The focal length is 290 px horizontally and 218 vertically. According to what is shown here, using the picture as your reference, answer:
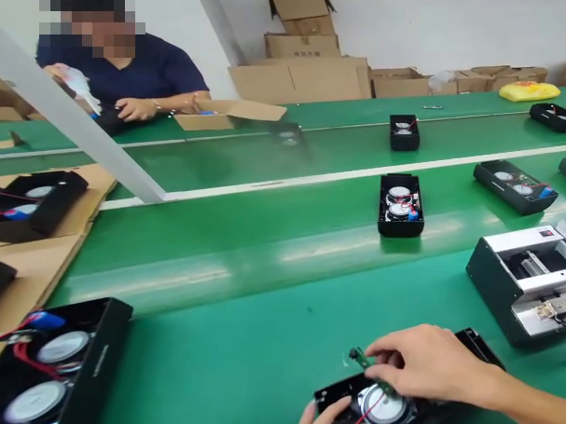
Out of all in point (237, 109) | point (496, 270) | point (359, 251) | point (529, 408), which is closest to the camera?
point (529, 408)

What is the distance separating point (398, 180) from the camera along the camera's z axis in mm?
689

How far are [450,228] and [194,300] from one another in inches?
20.69

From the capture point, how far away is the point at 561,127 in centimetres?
83.2

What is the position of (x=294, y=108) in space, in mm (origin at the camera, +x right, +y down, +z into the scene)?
(48, -566, 1340)

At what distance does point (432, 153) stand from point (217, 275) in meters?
0.786

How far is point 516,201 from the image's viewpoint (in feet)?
1.867

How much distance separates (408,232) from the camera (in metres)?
0.562

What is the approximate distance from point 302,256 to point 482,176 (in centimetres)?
51.7

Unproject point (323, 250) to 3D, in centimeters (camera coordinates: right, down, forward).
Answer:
(7.8, 10.7, 63.9)

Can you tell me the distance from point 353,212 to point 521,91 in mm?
1198

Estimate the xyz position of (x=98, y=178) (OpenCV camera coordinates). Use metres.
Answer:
(-0.442, -0.112, 1.065)

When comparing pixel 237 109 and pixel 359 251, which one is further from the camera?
pixel 237 109

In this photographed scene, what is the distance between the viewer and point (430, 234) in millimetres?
610

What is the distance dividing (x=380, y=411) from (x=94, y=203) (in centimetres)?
88.1

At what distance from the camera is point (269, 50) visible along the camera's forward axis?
7.917 feet

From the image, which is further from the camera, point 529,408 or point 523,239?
point 523,239

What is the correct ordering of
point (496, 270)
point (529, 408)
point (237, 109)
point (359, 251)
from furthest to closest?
1. point (237, 109)
2. point (359, 251)
3. point (496, 270)
4. point (529, 408)

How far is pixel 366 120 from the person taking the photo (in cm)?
109.8

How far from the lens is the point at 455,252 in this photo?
55.7 centimetres

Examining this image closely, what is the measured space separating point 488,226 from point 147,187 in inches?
32.49

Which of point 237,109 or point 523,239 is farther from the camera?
point 237,109

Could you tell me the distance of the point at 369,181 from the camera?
0.767 meters
